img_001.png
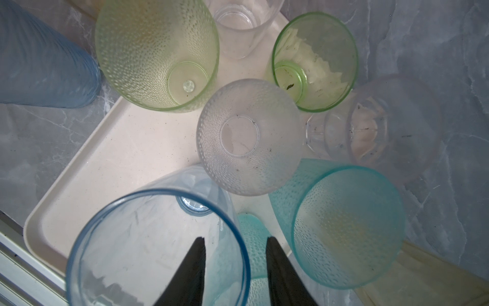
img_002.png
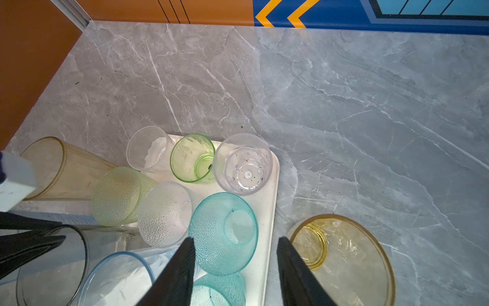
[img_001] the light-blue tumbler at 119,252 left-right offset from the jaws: Left by 7.3 centimetres
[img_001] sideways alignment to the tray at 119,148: Left by 14.1 centimetres
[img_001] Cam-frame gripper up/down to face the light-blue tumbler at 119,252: Down
